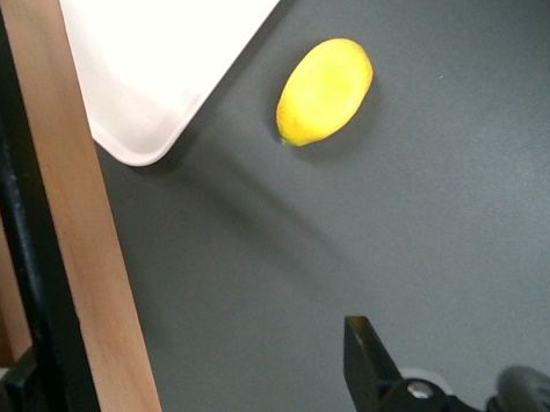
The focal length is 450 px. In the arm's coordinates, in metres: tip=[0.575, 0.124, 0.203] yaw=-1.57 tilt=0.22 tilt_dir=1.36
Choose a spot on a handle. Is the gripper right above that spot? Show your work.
Handle: pixel (11, 182)
Spot straight below the gripper: (282, 212)
Offset right in the picture ~ -0.034 m
Offset up in the picture ~ 0.056 m
Picture right, in the arm's axes = (cos(yaw), sin(yaw)) = (cos(-1.57), sin(-1.57)) = (0.001, -1.000)
Picture up, in the arm's axes = (-sin(yaw), cos(yaw)) = (1.000, 0.001)
Move = offset right * picture right + offset up * picture up = -0.034 * (0.001, -1.000) + 0.056 * (1.000, 0.001) = (0.056, 0.034) m
Target = tip + move = (0.575, 0.124) + (0.056, 0.034) = (0.631, 0.158) m
Length of the move = sqrt(0.056**2 + 0.034**2) = 0.066 m
Lined up (within 0.02 m)? 0.066 >= 0.02, so no
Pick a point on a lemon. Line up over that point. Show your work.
Lemon: pixel (324, 92)
Spot straight below the gripper: (282, 212)
Offset right in the picture ~ 0.035 m
Offset up in the picture ~ 0.094 m
Picture right, in the arm's axes = (cos(yaw), sin(yaw)) = (cos(-1.57), sin(-1.57)) = (0.001, -1.000)
Picture up, in the arm's axes = (-sin(yaw), cos(yaw)) = (1.000, 0.001)
Move = offset right * picture right + offset up * picture up = 0.035 * (0.001, -1.000) + 0.094 * (1.000, 0.001) = (0.094, -0.035) m
Target = tip + move = (0.575, 0.124) + (0.094, -0.035) = (0.669, 0.089) m
Length of the move = sqrt(0.094**2 + (-0.035)**2) = 0.100 m
Already lined up (within 0.02 m)? 0.100 >= 0.02, so no
